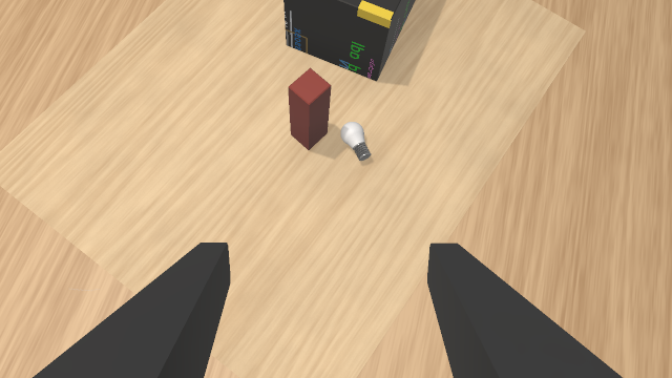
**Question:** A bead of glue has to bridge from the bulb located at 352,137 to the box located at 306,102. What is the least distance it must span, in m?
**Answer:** 0.012 m.

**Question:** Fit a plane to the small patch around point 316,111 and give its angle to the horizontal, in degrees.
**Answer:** 90°.

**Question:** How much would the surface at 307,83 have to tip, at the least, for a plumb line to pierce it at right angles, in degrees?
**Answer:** 0°.

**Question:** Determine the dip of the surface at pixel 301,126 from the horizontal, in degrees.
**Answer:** 90°.

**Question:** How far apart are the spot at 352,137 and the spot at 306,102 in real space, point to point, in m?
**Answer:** 0.073 m.

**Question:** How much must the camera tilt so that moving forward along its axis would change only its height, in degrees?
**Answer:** 21°.

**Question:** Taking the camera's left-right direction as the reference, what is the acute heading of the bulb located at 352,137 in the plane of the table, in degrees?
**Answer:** 64°.

